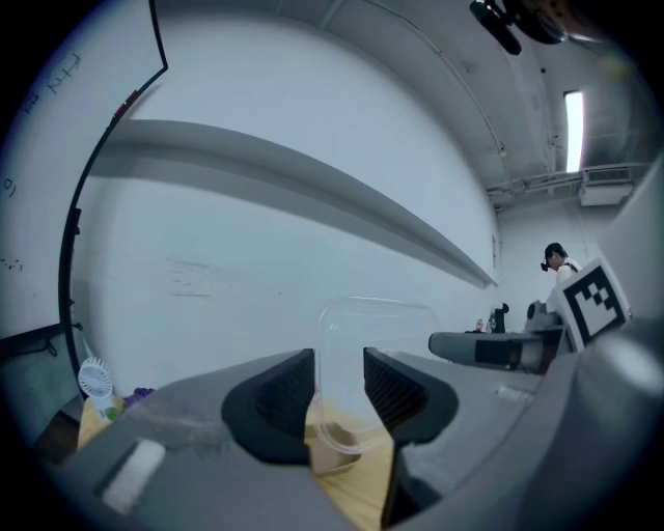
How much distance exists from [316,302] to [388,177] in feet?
2.037

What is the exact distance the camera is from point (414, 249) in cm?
95.1

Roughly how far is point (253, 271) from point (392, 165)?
0.758 metres

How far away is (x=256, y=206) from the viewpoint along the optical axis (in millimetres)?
513

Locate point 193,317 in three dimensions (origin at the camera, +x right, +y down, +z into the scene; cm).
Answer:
(-46.9, 16.6, 39.6)

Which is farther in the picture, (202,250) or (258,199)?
(258,199)

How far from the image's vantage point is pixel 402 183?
666 millimetres

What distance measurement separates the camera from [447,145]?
3.652 ft

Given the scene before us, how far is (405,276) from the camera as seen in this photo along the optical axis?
89.2cm

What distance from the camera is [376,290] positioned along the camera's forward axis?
2.540 feet

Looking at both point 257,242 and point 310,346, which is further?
point 310,346

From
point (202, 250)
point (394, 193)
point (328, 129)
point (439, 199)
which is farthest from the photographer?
point (439, 199)

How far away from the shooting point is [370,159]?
1.880 ft

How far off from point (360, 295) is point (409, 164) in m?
0.746

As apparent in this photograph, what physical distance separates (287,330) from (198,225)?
49.0 centimetres

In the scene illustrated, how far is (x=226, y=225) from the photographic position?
46.4 cm

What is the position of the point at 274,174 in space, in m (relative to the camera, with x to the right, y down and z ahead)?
(-0.243, -0.366, 0.541)
